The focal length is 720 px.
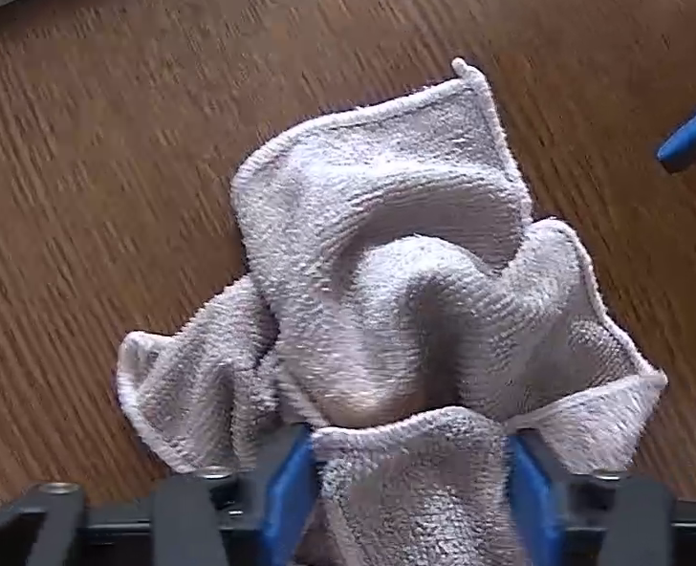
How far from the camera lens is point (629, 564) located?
0.072m

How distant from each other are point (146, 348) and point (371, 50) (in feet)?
0.300

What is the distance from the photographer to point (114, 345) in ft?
0.495

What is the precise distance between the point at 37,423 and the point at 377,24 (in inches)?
5.01

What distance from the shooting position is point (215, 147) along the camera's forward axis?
16.1cm

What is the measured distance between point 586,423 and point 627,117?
0.093 m

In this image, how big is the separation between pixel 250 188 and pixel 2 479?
87 millimetres

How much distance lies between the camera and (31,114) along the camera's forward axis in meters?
0.153

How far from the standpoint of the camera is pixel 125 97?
158 millimetres

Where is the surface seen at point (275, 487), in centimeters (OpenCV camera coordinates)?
(-1.1, 3.1, 10.4)

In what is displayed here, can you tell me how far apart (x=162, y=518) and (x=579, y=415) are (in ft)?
0.343

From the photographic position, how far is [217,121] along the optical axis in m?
0.162

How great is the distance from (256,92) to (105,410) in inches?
3.23

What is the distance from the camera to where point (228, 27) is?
165 millimetres

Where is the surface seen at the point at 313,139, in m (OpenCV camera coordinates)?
(-0.008, -0.034, 0.163)

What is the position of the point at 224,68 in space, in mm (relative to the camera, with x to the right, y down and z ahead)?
(-31, -52, 164)

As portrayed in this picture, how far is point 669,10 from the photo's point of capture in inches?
7.81

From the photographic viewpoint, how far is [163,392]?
14.8 centimetres
